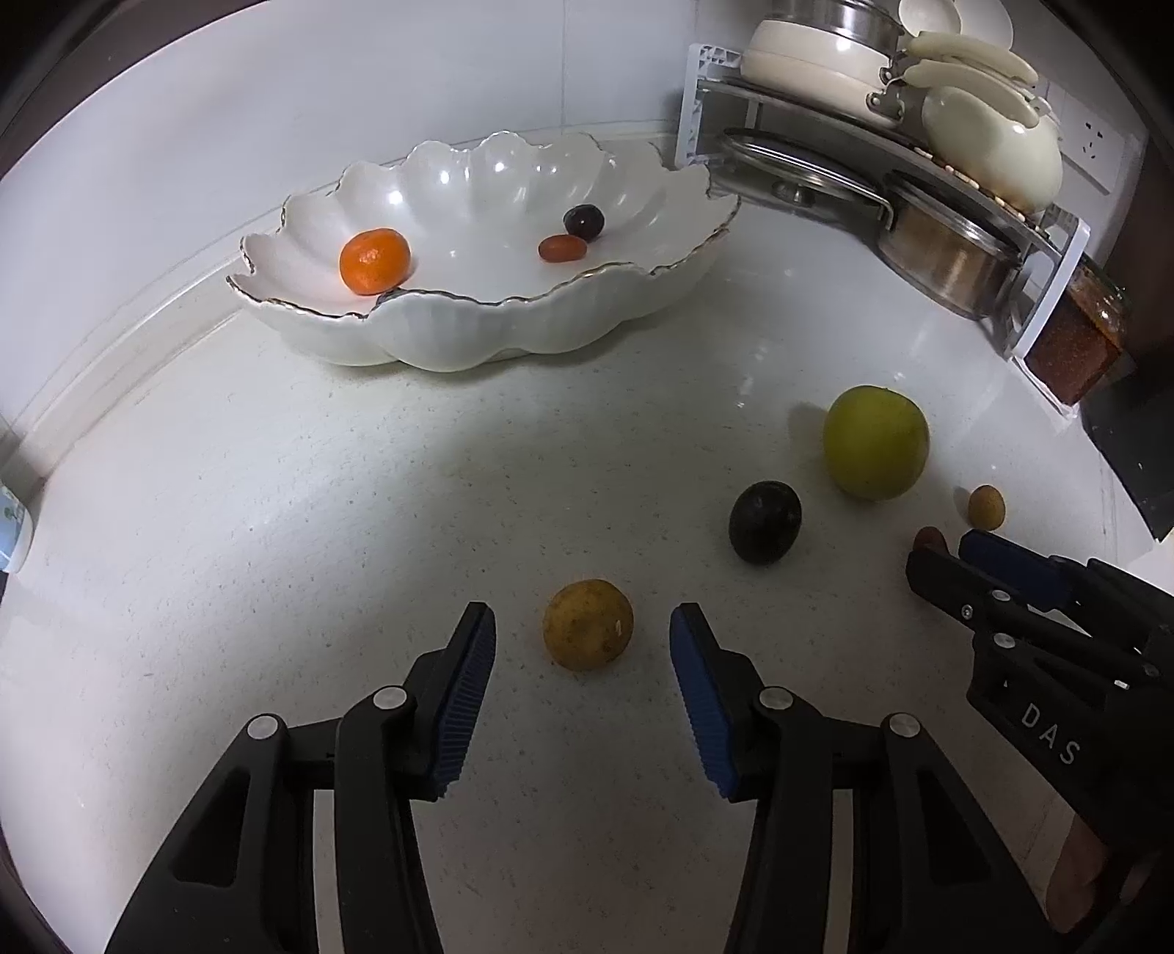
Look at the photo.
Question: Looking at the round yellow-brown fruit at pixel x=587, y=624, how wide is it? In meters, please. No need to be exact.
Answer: ~0.03 meters

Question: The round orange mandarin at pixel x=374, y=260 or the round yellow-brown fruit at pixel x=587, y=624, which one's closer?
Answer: The round yellow-brown fruit

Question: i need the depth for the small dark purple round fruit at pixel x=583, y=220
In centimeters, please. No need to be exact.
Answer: ~26 centimeters

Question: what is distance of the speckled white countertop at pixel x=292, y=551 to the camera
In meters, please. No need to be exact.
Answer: ~0.15 meters

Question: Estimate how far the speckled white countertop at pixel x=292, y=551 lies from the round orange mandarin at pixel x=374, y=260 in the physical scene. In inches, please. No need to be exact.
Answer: ~7 inches

